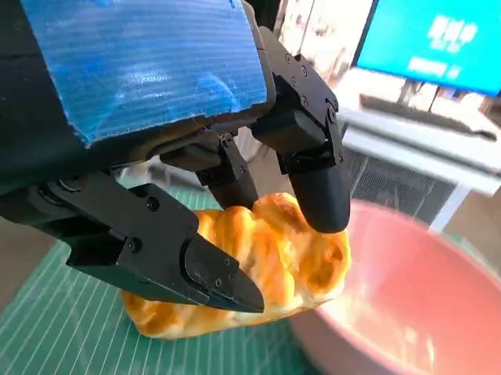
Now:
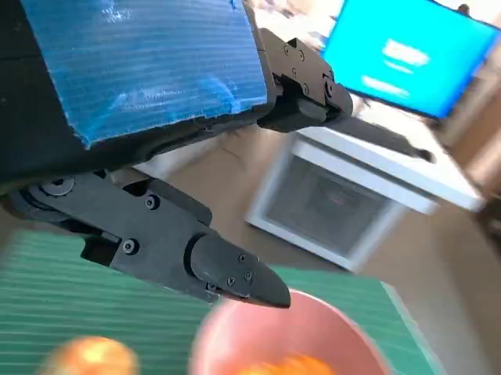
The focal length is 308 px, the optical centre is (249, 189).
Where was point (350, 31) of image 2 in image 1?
[390, 15]
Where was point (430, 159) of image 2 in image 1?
[491, 136]
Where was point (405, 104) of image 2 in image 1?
[456, 84]
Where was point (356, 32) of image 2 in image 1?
[397, 14]
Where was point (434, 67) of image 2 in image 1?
[484, 40]
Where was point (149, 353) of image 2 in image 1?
hidden
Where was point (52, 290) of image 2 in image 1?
hidden
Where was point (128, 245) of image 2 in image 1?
on the gripper
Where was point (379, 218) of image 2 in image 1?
[440, 209]
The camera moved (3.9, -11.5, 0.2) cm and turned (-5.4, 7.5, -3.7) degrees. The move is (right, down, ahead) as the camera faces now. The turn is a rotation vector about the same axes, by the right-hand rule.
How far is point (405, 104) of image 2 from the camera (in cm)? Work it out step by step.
In image 1: (456, 84)
Lens distortion: small
With the camera's turn undone = (456, 84) rotated by (5.4, -7.5, 3.7) degrees = (414, 72)
Parallax in y = 72 - 104 = -32 px
Pixels from centre = 72 - 189 = -117 px
Depth = (focal length * move down - pixels from centre * move ahead) / parallax = (308 * (-11.5) - (-117) * 0.2) / (-32) = (-3542 - (-23.4)) / (-32) = -3518.6 / (-32) = 110.0 cm
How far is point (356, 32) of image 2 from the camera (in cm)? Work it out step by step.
In image 1: (397, 14)
Lens distortion: small
With the camera's turn undone = (397, 14) rotated by (5.4, -7.5, 3.7) degrees = (369, -6)
Parallax in y = -6 - 32 = -38 px
Pixels from centre = -6 - 189 = -195 px
Depth = (focal length * move down - pixels from centre * move ahead) / parallax = (308 * (-11.5) - (-195) * 0.2) / (-38) = (-3542 - (-39)) / (-38) = -3503 / (-38) = 92.2 cm
